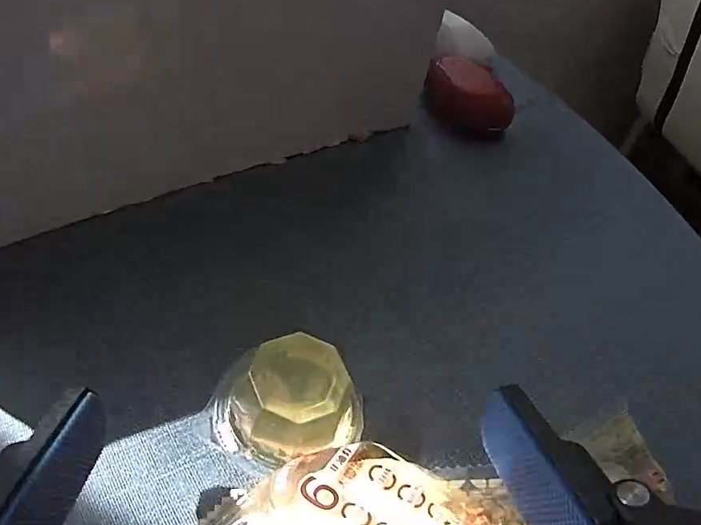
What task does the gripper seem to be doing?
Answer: Picking up a packaged snack
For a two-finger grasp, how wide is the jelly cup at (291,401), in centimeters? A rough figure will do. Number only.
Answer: 3
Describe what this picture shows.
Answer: A gripper's two fingers reach over a dark surface towards a shiny wrapped item and a clear, faceted jelly-like item, with a red object farther back beside a large upright panel.
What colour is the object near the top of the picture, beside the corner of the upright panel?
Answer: It is dark red, with a whitish piece behind it.
